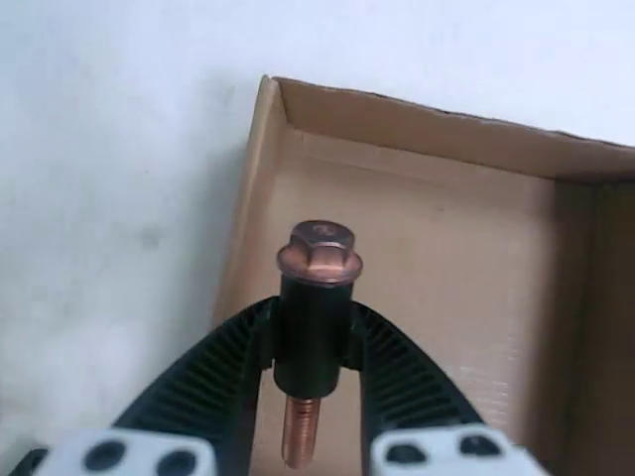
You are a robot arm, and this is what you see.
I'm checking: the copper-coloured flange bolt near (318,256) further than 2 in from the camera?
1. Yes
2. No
1
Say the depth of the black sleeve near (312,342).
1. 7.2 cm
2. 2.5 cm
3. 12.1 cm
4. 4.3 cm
3
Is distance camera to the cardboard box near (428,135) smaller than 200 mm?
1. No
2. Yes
2
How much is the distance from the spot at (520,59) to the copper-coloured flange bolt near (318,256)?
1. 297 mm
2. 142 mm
2
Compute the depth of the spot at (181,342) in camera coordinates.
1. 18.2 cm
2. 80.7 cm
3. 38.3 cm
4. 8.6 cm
1
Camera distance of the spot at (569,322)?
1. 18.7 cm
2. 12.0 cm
1
